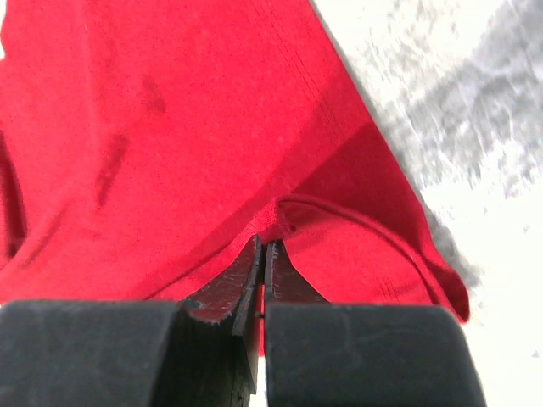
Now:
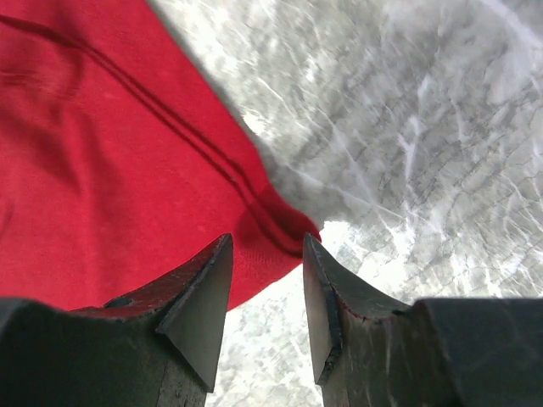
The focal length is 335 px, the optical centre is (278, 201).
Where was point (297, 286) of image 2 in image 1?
hidden
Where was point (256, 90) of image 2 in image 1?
[435, 161]
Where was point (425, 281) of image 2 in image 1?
out of view
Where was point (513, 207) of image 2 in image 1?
out of view
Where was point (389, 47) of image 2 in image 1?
out of view
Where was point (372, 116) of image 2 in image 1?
out of view
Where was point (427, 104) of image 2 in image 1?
out of view
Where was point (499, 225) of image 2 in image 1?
out of view
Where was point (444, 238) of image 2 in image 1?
out of view
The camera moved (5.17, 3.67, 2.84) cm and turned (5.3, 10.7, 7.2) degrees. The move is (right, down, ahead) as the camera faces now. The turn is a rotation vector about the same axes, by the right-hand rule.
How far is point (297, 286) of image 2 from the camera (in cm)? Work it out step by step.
In image 1: hidden, so can't triangulate
Depth ≈ 18.1 cm
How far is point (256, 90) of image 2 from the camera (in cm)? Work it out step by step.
In image 1: (435, 161)
Lens distortion: small
Corrected for the turn = (435, 161) rotated by (-5.3, -10.7, -7.2) degrees = (359, 180)
Parallax in x = 359 - 256 = 103 px
Pixels from centre = 359 - 278 = 81 px
Depth = (focal length × move right - pixels from centre × move ahead) / parallax = (335 × 5.17 - 81 × 2.84) / 103 = (1731.95 - 230.04) / 103 = 1501.91 / 103 = 14.6 cm
